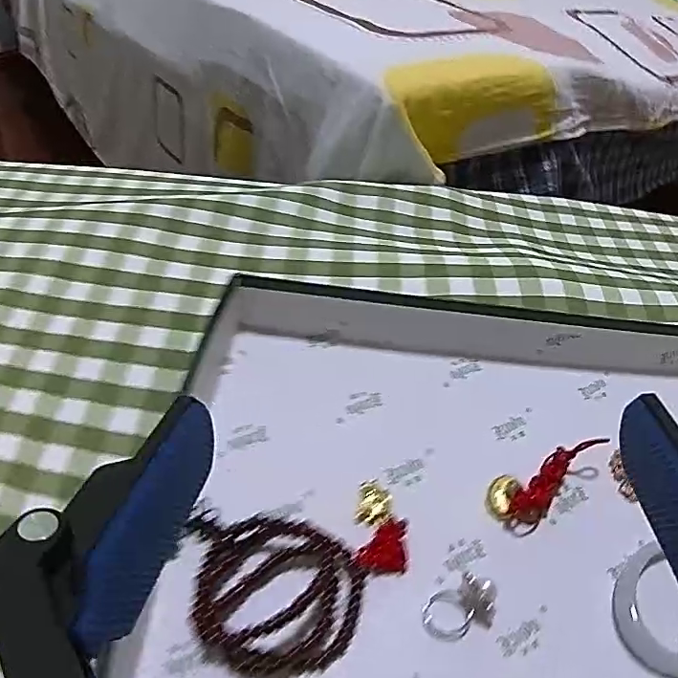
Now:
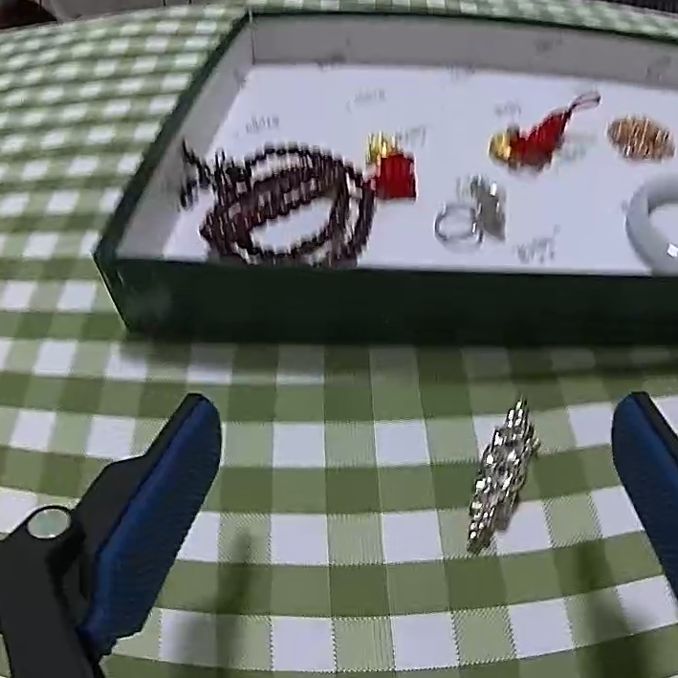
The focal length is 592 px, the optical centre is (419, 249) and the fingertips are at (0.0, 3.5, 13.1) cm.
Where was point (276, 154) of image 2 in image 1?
[264, 529]
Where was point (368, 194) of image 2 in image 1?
[358, 580]
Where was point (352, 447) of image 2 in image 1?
out of view
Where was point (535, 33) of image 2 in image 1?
[547, 326]
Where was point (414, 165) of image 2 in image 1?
[406, 532]
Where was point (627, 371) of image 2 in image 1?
out of view
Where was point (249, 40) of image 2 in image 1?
[236, 310]
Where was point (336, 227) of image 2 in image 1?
[323, 625]
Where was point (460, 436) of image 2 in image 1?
out of view
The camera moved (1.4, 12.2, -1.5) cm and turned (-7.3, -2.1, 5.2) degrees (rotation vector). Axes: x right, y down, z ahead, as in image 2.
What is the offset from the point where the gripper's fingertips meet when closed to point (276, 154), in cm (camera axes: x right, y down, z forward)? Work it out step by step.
Match in image 1: (264, 529)
Lens distortion: too large to triangulate
Depth by eye: about 23.3 cm
Right of the camera: about -5.8 cm
Down from the camera: about -3.9 cm
From the fingertips = (right, down, depth) - fingertips = (-5.8, -3.9, 23.3) - (0.0, 3.5, 13.1) = (-5.8, -7.4, 10.2) cm
Between the fingers? no
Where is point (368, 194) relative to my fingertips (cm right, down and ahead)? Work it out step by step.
Match in image 1: (358, 580)
Lens distortion: too large to triangulate
Depth by eye: about 23.2 cm
Right of the camera = (x - centre x) * depth / focal length = (368 - 419) * 23.2 / 592 = -2.0 cm
Down from the camera = (y - centre y) * depth / focal length = (194 - 249) * 23.2 / 592 = -2.2 cm
From the fingertips = (right, down, depth) - fingertips = (-2.0, -2.2, 23.2) - (0.0, 3.5, 13.1) = (-2.0, -5.7, 10.1) cm
Between the fingers? no
